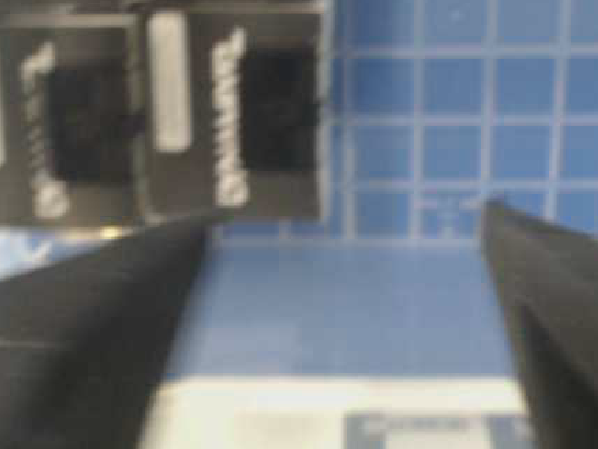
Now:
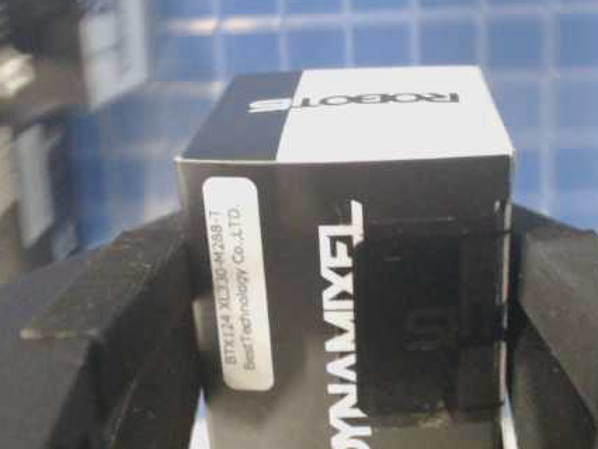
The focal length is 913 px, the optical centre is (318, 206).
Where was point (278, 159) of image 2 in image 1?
out of view
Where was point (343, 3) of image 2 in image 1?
out of view
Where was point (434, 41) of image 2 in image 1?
out of view
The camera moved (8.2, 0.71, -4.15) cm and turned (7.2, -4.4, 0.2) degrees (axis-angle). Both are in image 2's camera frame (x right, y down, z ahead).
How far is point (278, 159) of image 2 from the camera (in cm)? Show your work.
Match in image 1: out of view, so can't triangulate
Depth ≈ 12.3 cm
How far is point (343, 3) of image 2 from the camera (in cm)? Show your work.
Match in image 1: out of view, so can't triangulate
Depth ≈ 30.2 cm
